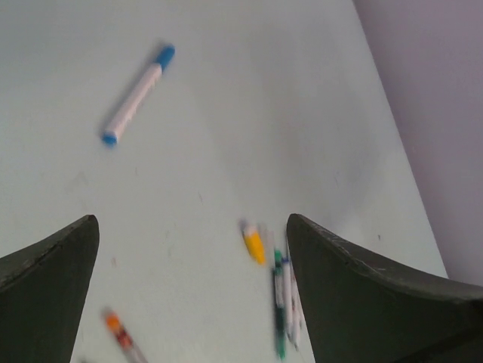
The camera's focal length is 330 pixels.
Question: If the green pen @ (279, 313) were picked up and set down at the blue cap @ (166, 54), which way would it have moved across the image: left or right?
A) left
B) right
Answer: A

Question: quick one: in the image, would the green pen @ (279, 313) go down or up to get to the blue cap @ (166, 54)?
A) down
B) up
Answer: B

